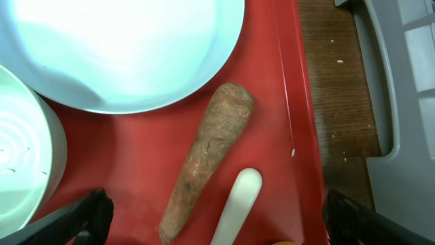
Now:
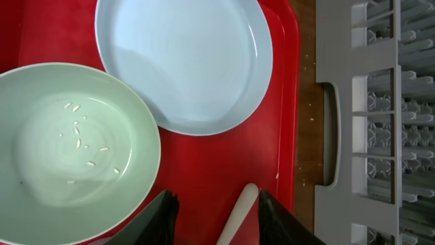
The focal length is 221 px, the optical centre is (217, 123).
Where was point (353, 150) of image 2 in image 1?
[419, 88]
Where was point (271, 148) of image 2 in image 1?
[275, 113]
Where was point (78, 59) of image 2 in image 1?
out of view
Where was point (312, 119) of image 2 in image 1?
[340, 61]
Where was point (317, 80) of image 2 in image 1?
[338, 2]
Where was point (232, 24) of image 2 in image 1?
out of view
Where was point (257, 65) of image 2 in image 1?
out of view
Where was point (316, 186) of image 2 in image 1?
[368, 160]
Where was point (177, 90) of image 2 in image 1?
[110, 58]
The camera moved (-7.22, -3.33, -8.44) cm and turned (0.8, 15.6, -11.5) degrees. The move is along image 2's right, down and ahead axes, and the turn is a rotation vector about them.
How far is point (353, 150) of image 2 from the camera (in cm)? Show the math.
Same point in image 1: (419, 88)
Lens distortion: small
Without the rotation = (419, 88) rotated by (-0.8, -15.6, 11.5) degrees = (331, 125)
Disparity in y = 125 - 150 = -25 px
Pixels from centre = 125 - 123 = 2 px
Depth = (focal length * move down - pixels from centre * move ahead) / disparity = (221 * (-3.33) - 2 * (-8.44)) / (-25) = (-735.93 - (-16.88)) / (-25) = -719.05 / (-25) = 28.8 cm
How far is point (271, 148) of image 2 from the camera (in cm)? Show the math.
Same point in image 1: (275, 113)
Lens distortion: small
Without the rotation = (275, 113) rotated by (-0.8, -15.6, 11.5) degrees = (214, 122)
Disparity in x = 214 - 271 = -57 px
Pixels from centre = 214 - 217 = -3 px
Depth = (focal length * move right - pixels from centre * move ahead) / disparity = (221 * (-7.22) - (-3) * (-8.44)) / (-57) = (-1595.62 - 25.32) / (-57) = -1620.94 / (-57) = 28.4 cm
